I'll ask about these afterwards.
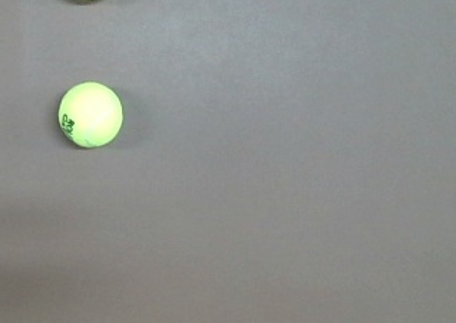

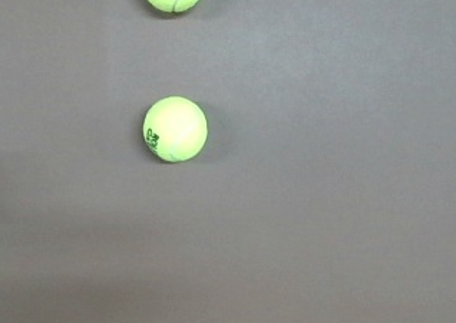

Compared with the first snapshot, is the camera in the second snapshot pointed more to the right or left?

Left

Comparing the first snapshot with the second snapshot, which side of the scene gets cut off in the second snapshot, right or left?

Right

